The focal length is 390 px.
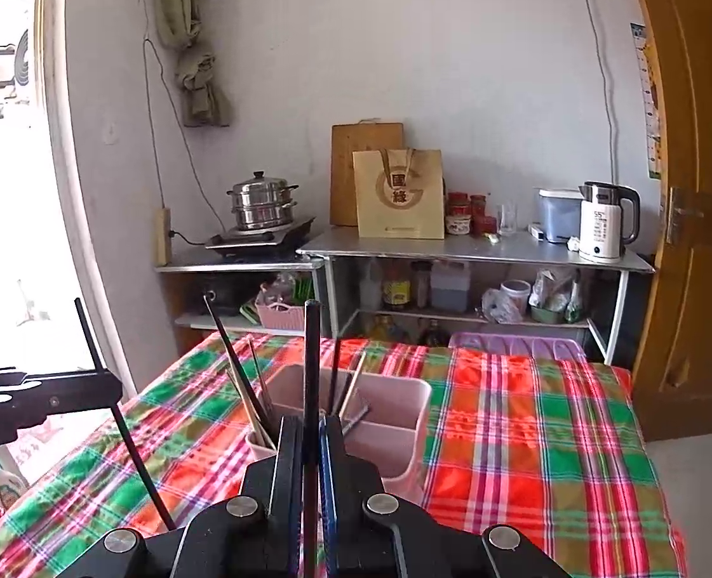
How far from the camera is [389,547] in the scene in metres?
0.065

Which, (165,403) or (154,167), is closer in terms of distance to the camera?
(165,403)

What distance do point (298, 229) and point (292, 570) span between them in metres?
1.505

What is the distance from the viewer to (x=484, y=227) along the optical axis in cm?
143.9

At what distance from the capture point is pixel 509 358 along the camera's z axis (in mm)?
622

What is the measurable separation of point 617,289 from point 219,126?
1.800 m

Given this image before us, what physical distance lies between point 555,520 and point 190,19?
6.395 feet

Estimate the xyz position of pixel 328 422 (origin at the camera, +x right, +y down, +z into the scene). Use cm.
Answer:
(-0.8, 3.9, 11.1)

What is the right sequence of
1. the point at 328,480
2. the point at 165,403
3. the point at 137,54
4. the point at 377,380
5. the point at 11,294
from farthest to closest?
the point at 11,294, the point at 137,54, the point at 165,403, the point at 377,380, the point at 328,480

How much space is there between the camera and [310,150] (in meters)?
1.645

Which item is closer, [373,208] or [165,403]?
[165,403]

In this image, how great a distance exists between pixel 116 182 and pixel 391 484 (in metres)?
1.455

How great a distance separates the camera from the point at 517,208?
1480mm

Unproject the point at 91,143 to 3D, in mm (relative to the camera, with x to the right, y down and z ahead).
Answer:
(-928, -562, 1109)

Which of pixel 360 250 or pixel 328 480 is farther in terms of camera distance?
pixel 360 250

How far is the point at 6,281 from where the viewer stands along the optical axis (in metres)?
2.377

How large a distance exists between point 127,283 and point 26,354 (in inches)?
78.14

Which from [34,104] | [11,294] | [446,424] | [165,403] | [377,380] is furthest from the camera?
[11,294]

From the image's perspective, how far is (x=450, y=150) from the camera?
1492 millimetres

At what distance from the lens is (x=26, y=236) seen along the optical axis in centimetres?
208.6

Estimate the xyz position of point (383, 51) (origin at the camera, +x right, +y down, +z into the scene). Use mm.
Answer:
(146, -996, 1421)

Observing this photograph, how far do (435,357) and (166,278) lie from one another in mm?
1297

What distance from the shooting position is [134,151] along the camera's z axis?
129.8 cm
